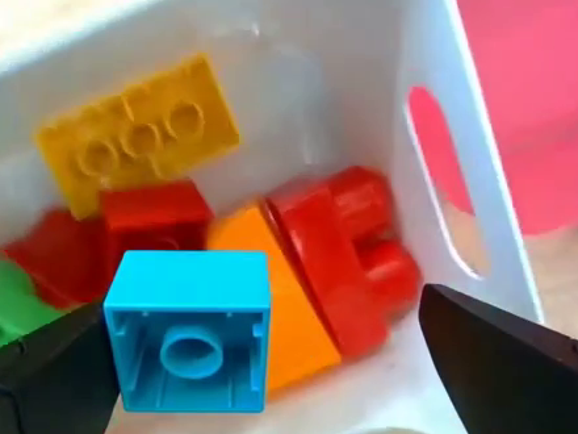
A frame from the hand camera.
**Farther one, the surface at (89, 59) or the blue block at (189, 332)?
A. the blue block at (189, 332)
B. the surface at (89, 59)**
B

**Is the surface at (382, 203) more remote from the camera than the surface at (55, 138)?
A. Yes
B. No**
A

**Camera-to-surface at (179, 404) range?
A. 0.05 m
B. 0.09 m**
B

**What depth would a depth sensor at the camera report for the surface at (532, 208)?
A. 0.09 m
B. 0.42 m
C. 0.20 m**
C

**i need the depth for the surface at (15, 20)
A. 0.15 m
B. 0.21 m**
A

